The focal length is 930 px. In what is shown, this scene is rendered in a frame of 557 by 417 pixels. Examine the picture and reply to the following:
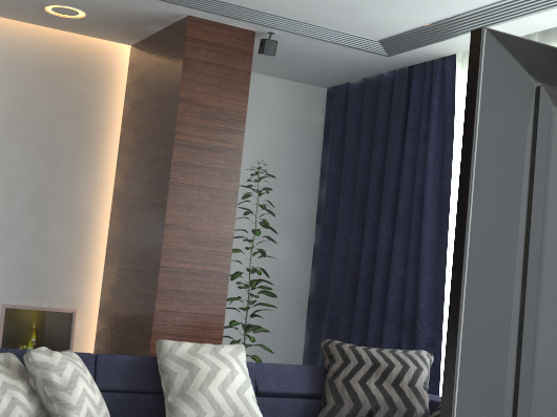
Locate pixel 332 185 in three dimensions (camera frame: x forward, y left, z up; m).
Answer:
(6.96, -0.41, 0.17)

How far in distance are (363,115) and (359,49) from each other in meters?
0.83

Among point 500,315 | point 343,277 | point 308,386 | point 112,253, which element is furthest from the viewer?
point 343,277

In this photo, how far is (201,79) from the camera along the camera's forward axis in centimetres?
558

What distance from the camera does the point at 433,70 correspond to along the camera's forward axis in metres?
6.03

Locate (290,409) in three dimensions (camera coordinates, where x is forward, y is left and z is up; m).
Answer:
(4.68, -0.06, -1.00)

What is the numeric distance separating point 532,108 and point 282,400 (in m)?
3.87

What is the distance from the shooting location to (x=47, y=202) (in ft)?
20.7

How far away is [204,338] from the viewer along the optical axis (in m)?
5.55

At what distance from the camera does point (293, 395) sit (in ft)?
15.5

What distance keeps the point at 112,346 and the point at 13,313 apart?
75cm

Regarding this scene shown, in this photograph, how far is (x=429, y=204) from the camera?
19.4ft

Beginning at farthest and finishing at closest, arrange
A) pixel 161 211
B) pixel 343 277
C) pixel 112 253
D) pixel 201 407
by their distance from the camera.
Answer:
pixel 343 277
pixel 112 253
pixel 161 211
pixel 201 407

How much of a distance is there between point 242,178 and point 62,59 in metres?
1.54

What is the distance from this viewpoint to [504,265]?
0.93 metres

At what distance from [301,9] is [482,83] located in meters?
4.39

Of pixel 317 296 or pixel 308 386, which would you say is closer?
pixel 308 386

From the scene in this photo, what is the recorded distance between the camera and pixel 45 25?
6157 mm

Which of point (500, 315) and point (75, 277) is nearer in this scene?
point (500, 315)

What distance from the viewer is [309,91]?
7.14m

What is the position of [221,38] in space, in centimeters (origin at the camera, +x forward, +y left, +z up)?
(565, 35, 104)

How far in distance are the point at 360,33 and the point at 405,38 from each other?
0.89ft

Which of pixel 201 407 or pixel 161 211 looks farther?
pixel 161 211
